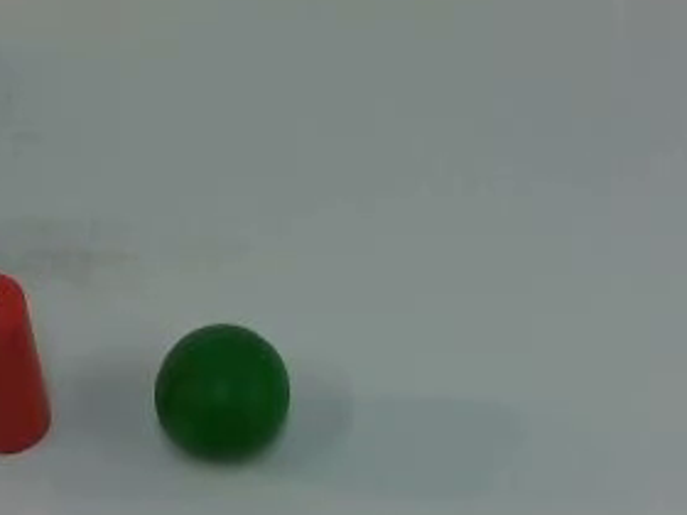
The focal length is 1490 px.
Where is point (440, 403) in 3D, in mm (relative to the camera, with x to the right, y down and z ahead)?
(32, 49, 500)

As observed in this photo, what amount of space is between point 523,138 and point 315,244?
10.0 cm

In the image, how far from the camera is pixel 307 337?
0.520 m

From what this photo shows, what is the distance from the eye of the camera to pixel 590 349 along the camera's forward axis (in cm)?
51.9

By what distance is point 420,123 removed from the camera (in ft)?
1.978

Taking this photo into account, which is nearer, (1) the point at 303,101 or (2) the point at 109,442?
(2) the point at 109,442

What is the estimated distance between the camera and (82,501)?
0.466 meters

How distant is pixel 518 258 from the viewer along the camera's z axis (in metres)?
0.550

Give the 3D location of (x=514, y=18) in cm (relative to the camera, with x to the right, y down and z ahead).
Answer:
(7.1, -10.0, 65.4)

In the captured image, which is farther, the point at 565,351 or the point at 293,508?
the point at 565,351

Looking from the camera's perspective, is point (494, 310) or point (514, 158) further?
point (514, 158)

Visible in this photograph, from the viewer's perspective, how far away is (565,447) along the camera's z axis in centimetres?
48.8

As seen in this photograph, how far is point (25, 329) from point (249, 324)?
9.7 centimetres

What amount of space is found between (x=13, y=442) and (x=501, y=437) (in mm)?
159

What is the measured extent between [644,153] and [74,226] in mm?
219

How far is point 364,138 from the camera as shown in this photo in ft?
1.955

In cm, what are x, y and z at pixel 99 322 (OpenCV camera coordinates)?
(-8.6, 2.3, 52.2)

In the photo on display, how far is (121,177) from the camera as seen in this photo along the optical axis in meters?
0.576

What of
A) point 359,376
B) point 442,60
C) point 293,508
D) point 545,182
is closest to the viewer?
point 293,508

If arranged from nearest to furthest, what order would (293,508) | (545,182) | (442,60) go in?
(293,508), (545,182), (442,60)

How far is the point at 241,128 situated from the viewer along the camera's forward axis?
59.9 centimetres

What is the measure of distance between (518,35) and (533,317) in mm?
162

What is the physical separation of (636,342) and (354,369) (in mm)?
97
